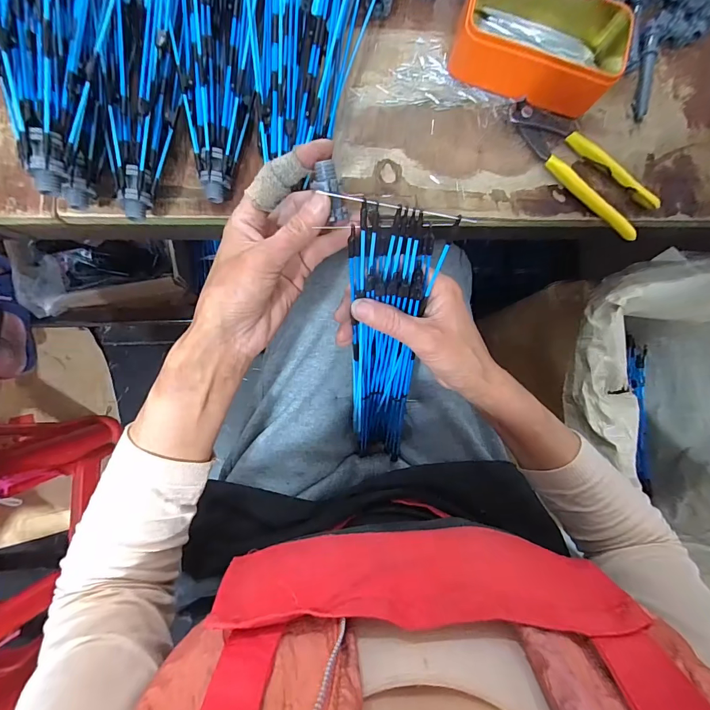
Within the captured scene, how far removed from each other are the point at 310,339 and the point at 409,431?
15.7 cm

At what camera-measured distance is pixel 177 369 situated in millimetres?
264

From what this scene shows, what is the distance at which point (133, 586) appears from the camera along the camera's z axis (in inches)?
11.62

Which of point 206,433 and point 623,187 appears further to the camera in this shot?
point 623,187

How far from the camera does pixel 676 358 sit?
2.171 ft

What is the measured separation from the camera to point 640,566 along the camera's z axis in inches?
11.76

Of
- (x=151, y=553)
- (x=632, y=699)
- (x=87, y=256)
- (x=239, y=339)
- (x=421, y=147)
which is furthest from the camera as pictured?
(x=87, y=256)

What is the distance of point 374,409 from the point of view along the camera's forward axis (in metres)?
0.391

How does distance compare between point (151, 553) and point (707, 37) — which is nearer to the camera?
point (151, 553)

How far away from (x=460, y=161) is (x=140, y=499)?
39.2cm

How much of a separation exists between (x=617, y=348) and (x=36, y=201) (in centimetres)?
55.7

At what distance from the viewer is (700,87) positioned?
38.1 cm

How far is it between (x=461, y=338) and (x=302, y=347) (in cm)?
16.9

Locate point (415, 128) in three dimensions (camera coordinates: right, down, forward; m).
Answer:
(0.056, -0.210, 0.355)

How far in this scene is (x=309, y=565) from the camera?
248mm

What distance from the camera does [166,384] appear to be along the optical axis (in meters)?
0.269

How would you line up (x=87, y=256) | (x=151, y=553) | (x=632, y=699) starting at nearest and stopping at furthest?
(x=632, y=699)
(x=151, y=553)
(x=87, y=256)

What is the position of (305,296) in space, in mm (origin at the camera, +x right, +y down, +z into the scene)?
(-50, -60, 390)

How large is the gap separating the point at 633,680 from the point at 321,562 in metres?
0.166

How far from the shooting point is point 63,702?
209mm

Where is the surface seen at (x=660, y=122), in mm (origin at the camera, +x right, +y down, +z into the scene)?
(298, -227, 372)

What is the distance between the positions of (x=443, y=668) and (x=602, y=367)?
13.46 inches

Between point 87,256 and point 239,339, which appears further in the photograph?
point 87,256
